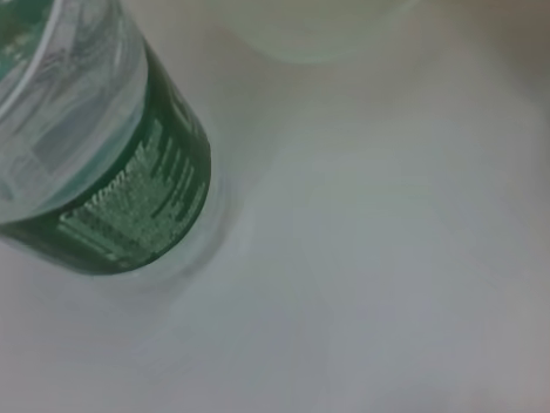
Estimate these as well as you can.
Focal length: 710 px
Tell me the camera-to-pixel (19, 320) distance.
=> 8.9 inches.
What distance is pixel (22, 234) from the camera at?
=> 6.1 inches.
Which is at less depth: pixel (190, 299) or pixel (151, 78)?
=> Pixel (151, 78).
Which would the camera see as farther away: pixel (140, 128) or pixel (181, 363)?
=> Pixel (181, 363).
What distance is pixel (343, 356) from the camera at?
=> 8.1 inches.
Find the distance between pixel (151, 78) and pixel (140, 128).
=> 0.5 inches.
